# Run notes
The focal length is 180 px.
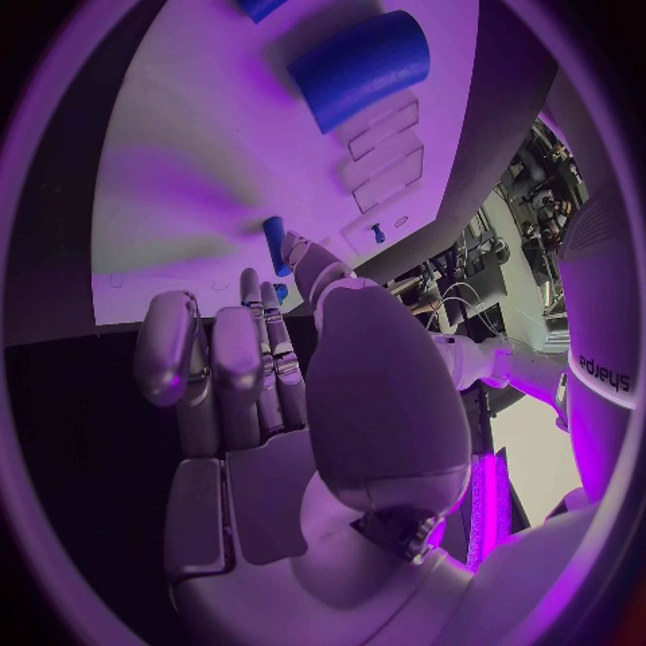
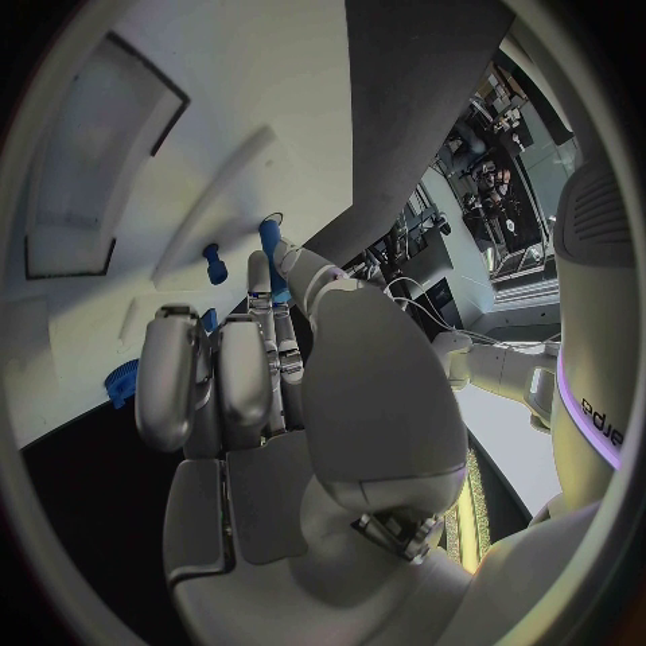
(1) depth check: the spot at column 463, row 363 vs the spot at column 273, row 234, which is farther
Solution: spot at column 463, row 363
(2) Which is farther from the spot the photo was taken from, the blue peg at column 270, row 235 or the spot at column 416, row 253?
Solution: spot at column 416, row 253
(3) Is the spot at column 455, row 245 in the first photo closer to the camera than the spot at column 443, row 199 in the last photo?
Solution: Yes
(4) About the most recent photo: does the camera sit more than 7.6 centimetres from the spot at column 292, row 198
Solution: Yes
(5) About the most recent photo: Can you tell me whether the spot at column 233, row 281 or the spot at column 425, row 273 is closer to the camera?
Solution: spot at column 233, row 281
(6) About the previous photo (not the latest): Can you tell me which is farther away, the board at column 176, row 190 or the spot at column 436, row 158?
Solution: spot at column 436, row 158
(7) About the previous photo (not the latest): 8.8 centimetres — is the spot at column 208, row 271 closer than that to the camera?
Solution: No
